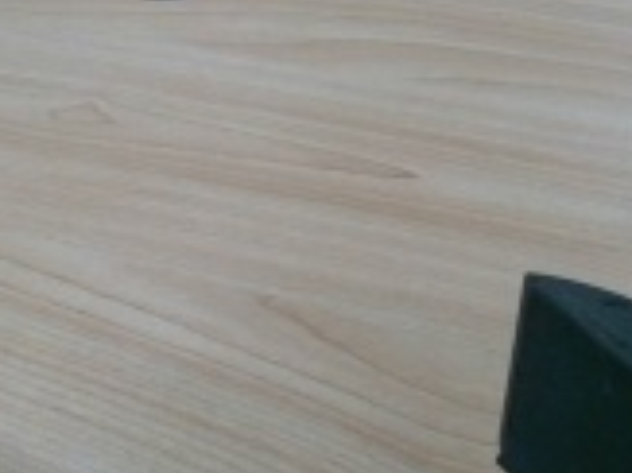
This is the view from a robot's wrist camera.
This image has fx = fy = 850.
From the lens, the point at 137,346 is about 19.5 cm away.
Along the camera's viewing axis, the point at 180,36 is 29.4 cm out.
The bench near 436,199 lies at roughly 23.8 cm from the camera.
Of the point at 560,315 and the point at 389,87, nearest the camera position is the point at 560,315.
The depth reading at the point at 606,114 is 26.8 cm.
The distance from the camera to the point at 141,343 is 19.6 cm.
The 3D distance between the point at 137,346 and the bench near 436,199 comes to 9.2 cm.
